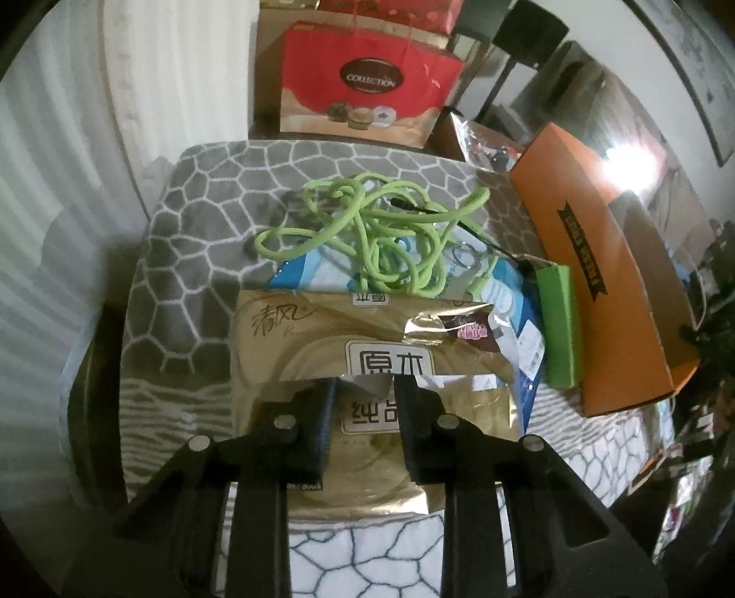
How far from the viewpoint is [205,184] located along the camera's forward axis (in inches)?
7.65

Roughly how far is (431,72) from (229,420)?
0.59 m

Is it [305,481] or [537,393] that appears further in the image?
[537,393]

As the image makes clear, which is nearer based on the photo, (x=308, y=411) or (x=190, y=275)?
(x=308, y=411)

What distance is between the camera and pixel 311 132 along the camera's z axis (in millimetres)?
515

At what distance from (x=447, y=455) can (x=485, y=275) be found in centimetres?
15.0

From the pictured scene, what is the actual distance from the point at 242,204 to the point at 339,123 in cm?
42.5

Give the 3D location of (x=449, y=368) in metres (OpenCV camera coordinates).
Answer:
(0.038, 0.032, 0.121)

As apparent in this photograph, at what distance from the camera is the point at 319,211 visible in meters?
0.20

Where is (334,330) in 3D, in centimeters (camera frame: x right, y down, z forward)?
(-1.2, 1.4, 11.4)

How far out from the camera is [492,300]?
19.2 cm

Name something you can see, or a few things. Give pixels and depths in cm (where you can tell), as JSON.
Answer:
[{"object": "blue-and-white packet", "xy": [515, 295], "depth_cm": 19.9}, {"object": "flat green box", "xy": [558, 322], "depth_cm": 18.1}, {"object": "gold tissue pack", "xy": [317, 341], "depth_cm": 11.0}, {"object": "grey patterned blanket", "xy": [202, 203], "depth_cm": 18.7}, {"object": "red gift bag", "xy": [368, 83], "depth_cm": 42.0}, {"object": "tangled green cord", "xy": [386, 244]}]

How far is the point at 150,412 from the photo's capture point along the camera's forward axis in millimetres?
123

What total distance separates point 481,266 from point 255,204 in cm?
17.8

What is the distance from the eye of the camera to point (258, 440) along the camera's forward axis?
0.07 metres

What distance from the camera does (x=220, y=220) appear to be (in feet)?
0.61

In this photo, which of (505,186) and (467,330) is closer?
(467,330)

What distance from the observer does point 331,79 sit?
0.41m
